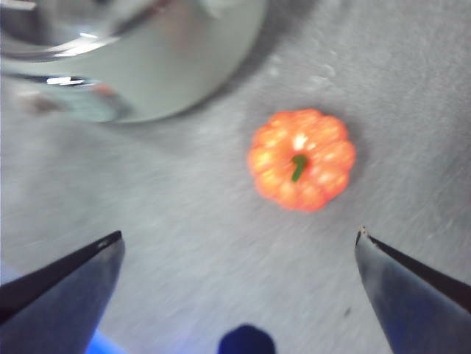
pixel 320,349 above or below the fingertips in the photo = below
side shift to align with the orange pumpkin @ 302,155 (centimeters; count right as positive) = 5
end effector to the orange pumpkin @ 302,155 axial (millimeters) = 122
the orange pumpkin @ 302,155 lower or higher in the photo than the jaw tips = higher
